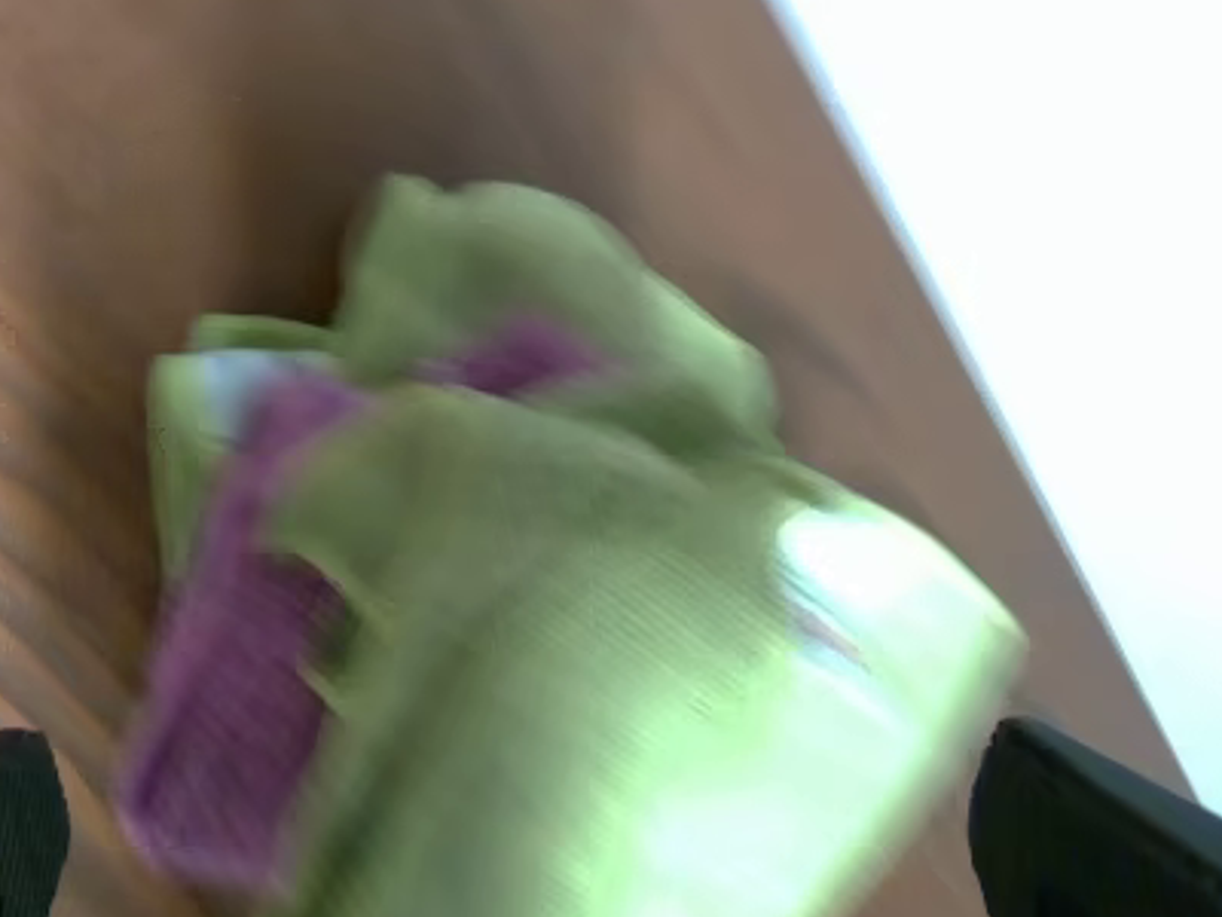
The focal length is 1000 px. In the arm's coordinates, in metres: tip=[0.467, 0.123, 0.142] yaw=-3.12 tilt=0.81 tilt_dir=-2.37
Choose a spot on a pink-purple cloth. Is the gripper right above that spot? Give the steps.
Pink-purple cloth: at (230, 719)
Spot straight below the gripper: (69, 609)
Gap right in the image ~ 0.015 m
Gap up in the image ~ -0.015 m
Image right, in the arm's axes = (cos(yaw), sin(yaw)) = (cos(-3.12), sin(-3.12)) = (-1.000, -0.022)
Image up, in the arm's axes = (-sin(yaw), cos(yaw)) = (0.022, -1.000)
Move = gap right * image right + gap up * image up = 0.015 * (-1.000, -0.022) + (-0.015) * (0.022, -1.000) = (-0.015, 0.015) m
Target = tip + move = (0.467, 0.123) + (-0.015, 0.015) = (0.452, 0.138) m
Length of the move = sqrt((-0.015)**2 + 0.015**2) = 0.021 m
Lined up (within 0.02 m)? 0.021 >= 0.02, so no
